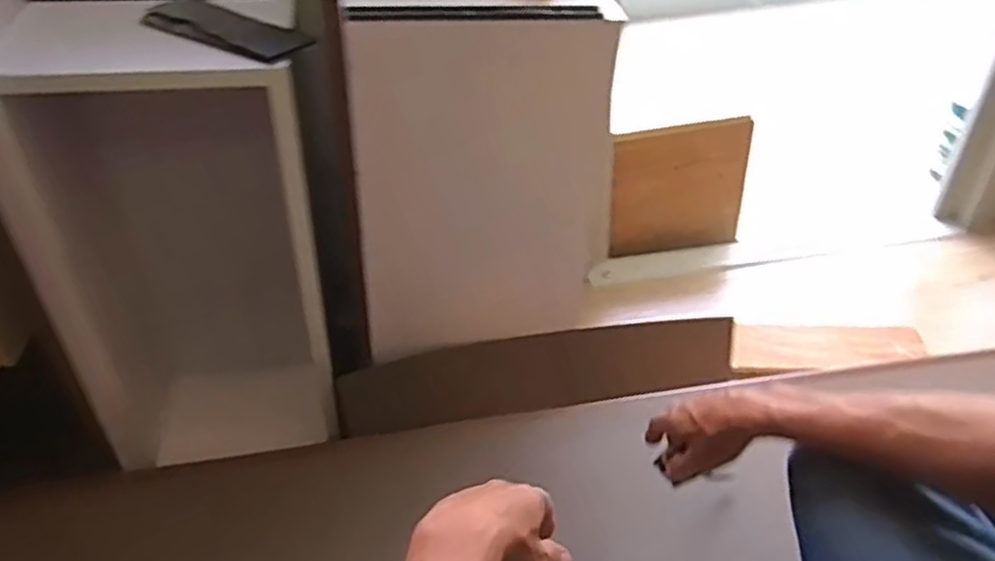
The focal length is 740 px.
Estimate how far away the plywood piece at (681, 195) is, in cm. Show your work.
Edges: (611, 187), (744, 187)
True size ~ 27.8 cm
Size in the image = 744 - 611 = 133 px
Distance = focal length * true size / size in the image = 740 * 27.8 / 133 = 154.7 cm
